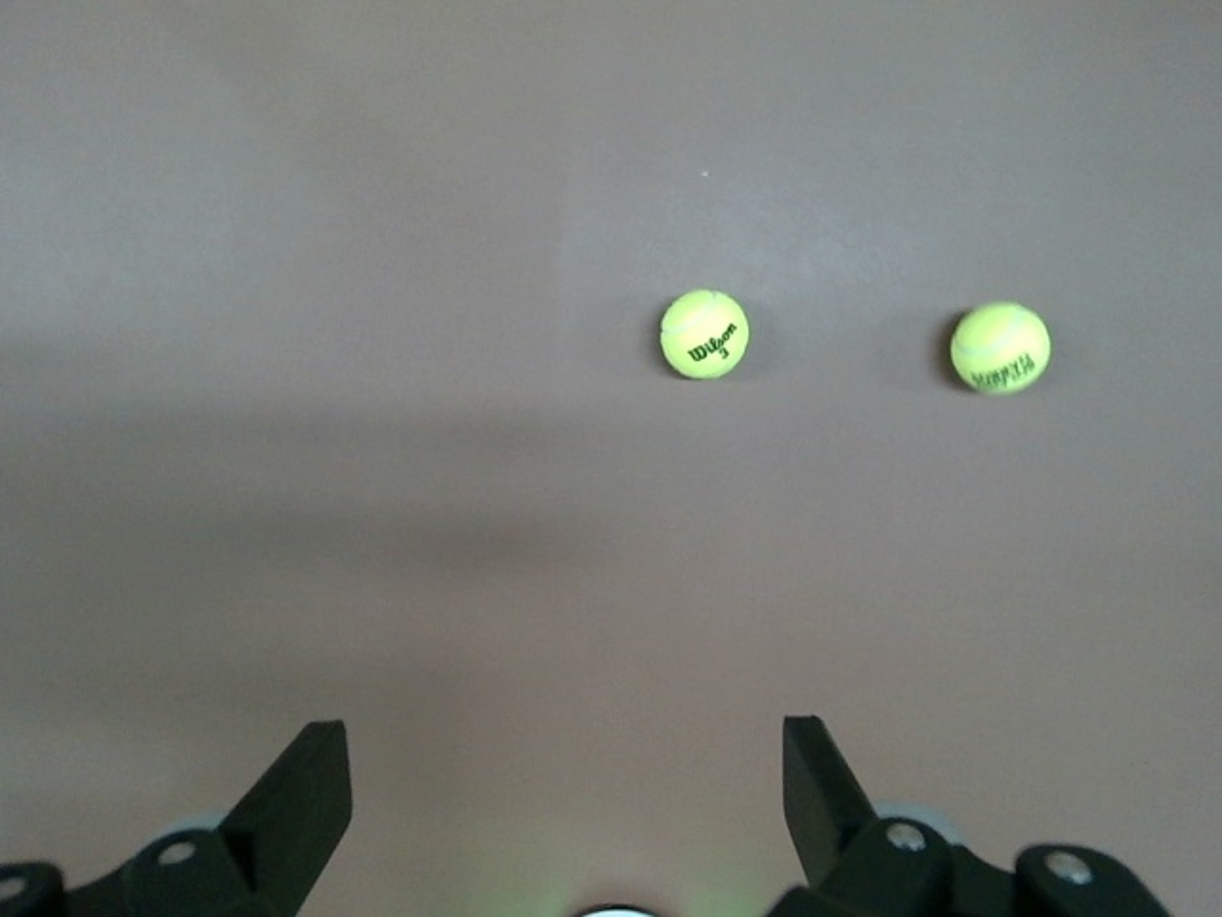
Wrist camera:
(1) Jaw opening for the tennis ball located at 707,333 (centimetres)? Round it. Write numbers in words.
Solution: Seven centimetres
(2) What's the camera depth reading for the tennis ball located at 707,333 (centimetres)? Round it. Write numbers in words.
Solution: Fifty-six centimetres
